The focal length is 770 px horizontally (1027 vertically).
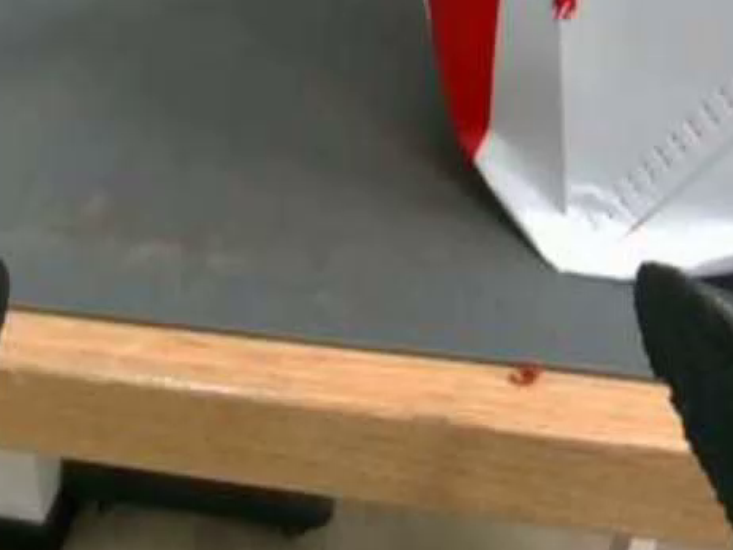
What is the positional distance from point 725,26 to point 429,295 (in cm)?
10.5

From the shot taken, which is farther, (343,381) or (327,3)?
(327,3)

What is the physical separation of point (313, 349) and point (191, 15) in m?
0.270

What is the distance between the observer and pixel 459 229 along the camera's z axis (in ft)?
0.928

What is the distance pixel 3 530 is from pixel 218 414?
110.7cm

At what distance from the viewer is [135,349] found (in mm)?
225

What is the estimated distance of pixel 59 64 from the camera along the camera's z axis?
380 millimetres

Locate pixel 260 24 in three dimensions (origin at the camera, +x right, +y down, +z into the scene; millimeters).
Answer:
(-61, -107, 439)

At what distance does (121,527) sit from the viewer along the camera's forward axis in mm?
1223

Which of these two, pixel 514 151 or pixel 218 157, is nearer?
pixel 514 151

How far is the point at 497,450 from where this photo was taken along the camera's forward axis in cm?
22.1

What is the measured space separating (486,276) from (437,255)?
0.017 meters

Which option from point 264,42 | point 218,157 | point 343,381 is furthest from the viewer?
point 264,42

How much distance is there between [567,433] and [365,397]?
55 mm

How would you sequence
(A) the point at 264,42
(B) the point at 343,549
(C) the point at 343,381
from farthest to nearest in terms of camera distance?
(B) the point at 343,549
(A) the point at 264,42
(C) the point at 343,381

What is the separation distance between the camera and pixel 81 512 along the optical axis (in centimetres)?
123.8

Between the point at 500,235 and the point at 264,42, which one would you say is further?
the point at 264,42

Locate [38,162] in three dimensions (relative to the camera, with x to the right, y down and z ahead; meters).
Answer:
(-0.132, -0.034, 0.299)

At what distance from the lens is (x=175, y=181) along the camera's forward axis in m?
0.295

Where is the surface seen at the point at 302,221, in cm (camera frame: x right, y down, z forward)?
(-2.4, -1.5, 27.9)

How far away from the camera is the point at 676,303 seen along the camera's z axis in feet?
0.408

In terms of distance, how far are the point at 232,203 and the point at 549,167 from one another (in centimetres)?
11.2

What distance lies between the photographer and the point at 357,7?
47.3 centimetres
